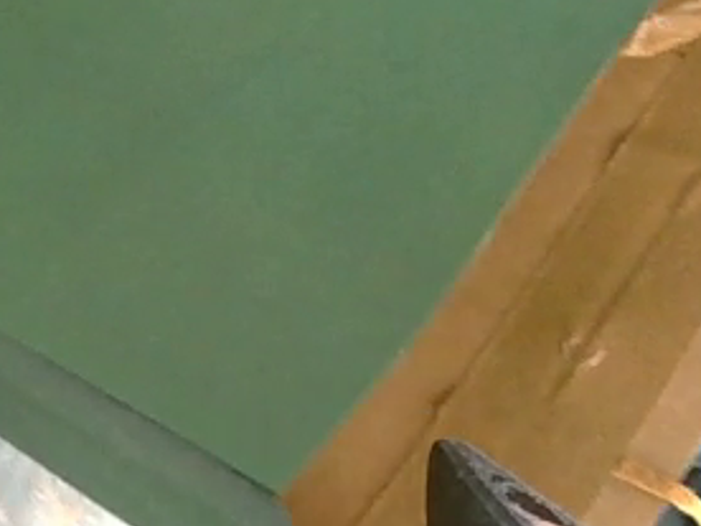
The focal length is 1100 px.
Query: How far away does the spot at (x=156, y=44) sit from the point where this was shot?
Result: In camera coordinates, the spot at (x=156, y=44) has a depth of 193 millimetres.
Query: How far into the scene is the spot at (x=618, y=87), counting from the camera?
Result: Measured from the camera, the spot at (x=618, y=87) is 284 millimetres away.
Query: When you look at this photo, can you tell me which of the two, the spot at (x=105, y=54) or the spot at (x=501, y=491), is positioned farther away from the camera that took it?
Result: For the spot at (x=105, y=54) versus the spot at (x=501, y=491), the deeper object is the spot at (x=105, y=54).
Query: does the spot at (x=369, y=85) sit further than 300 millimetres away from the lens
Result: no
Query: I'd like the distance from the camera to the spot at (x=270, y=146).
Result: The spot at (x=270, y=146) is at a depth of 170 millimetres.
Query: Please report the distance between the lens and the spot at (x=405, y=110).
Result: From the look of it, the spot at (x=405, y=110) is 166 millimetres from the camera.
